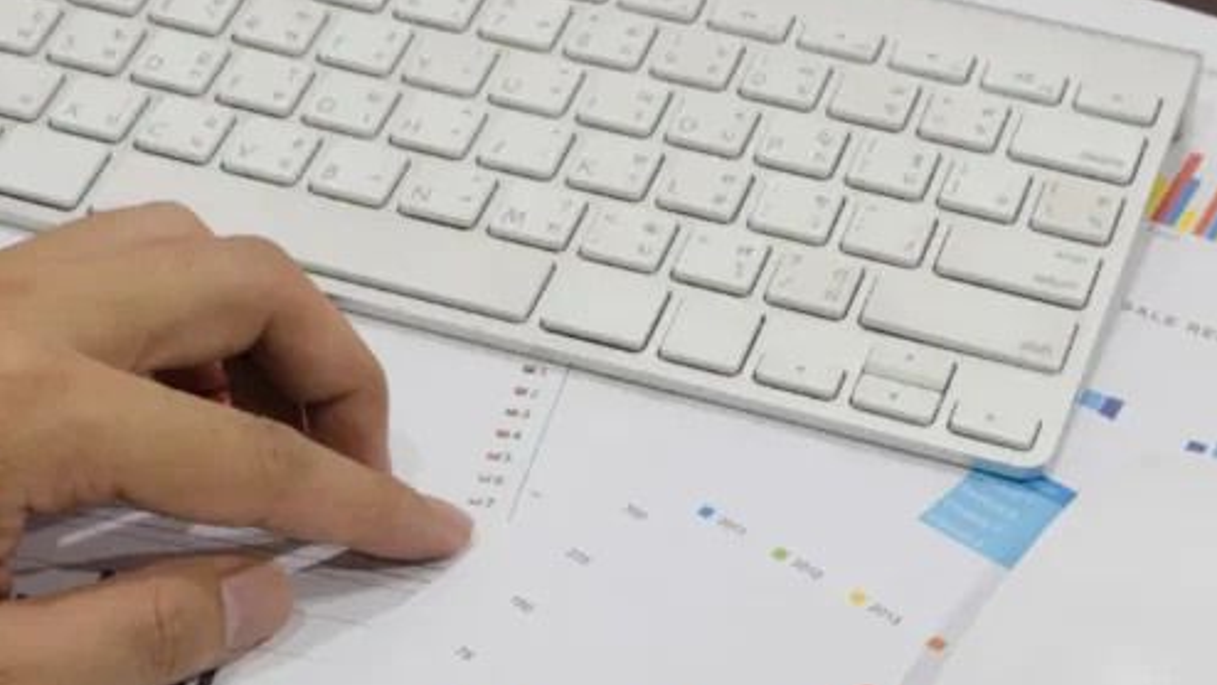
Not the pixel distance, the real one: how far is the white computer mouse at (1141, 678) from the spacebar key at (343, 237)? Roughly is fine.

8 inches.

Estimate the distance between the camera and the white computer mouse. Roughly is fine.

23 inches.

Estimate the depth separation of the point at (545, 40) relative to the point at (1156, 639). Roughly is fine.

5 inches.

